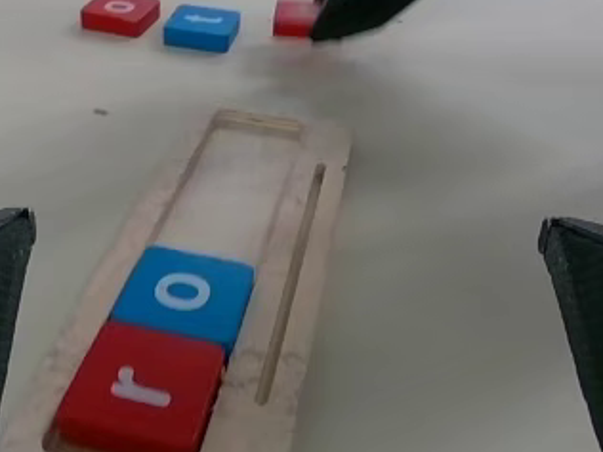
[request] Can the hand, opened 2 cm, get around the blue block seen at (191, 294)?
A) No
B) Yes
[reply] A) No
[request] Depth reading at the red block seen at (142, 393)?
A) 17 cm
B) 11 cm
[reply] A) 17 cm
